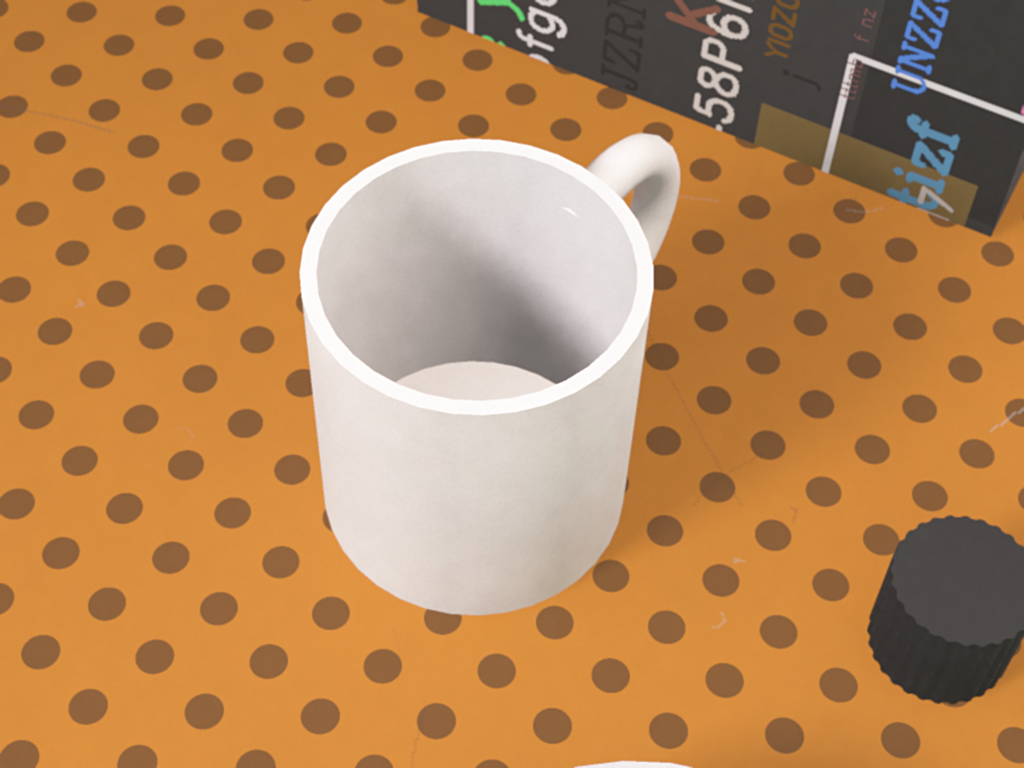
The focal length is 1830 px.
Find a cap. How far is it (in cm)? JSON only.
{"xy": [949, 609], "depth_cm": 36.9}
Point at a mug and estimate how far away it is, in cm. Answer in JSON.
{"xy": [482, 321], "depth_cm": 41.7}
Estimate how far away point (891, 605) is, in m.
0.38
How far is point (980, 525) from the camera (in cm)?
38.1
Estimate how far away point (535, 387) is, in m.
0.43
